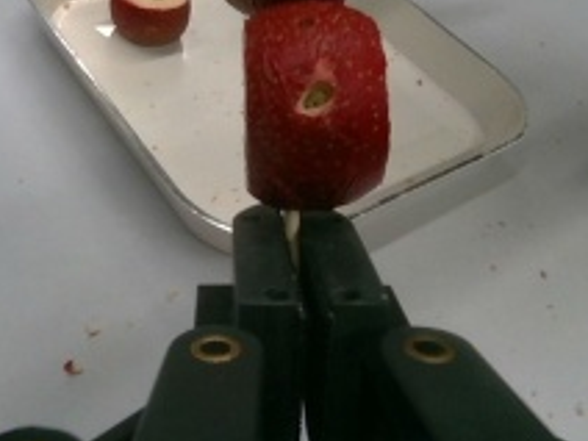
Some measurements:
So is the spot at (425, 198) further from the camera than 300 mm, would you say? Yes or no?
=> No
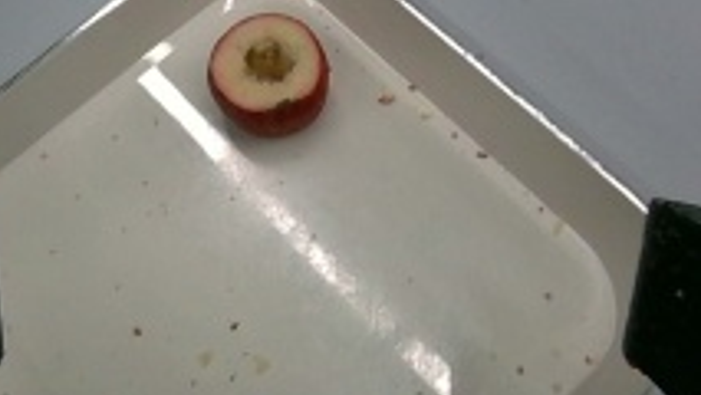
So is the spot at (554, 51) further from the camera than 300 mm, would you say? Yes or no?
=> No
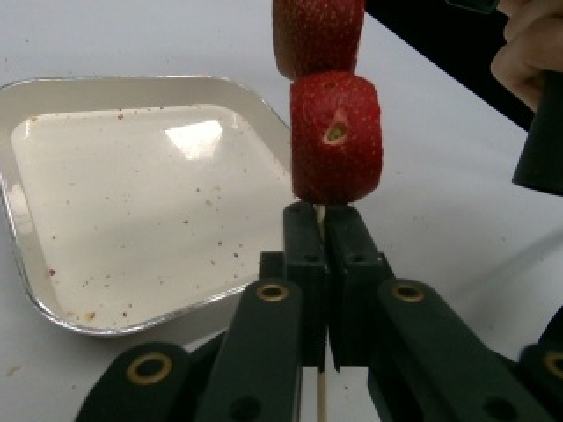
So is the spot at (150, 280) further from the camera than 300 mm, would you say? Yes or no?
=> No
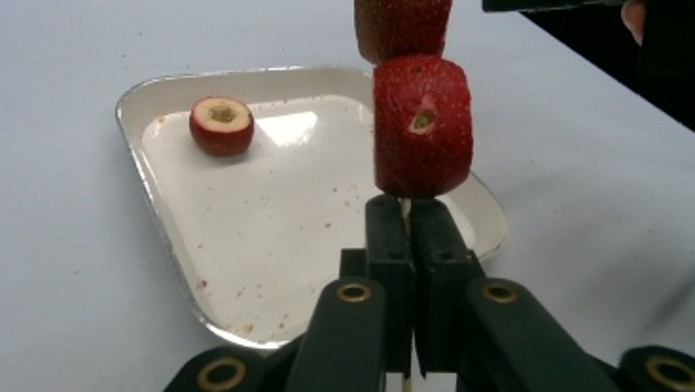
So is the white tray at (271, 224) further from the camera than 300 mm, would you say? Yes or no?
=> No
